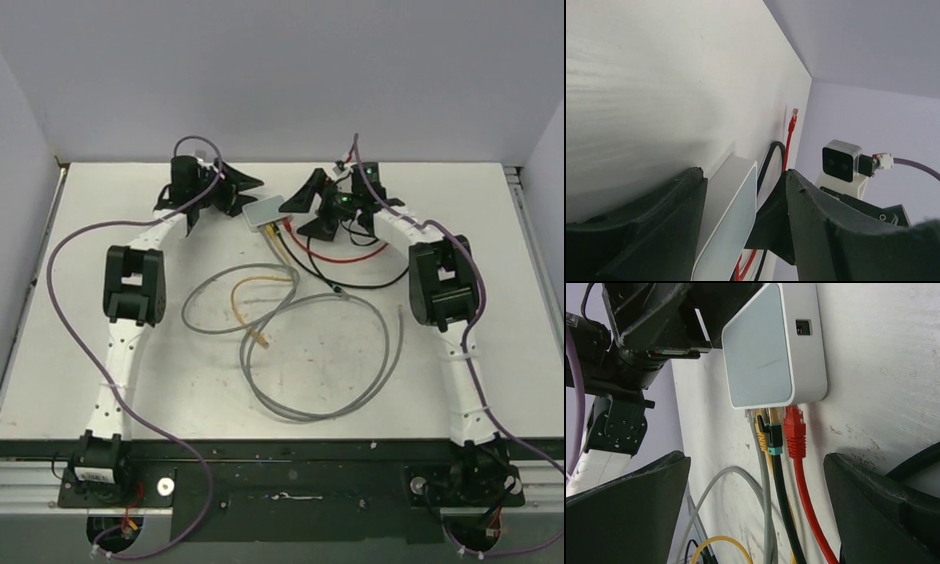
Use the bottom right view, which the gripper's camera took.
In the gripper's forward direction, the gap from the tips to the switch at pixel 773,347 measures 2 inches.
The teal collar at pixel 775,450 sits 7 inches from the camera.
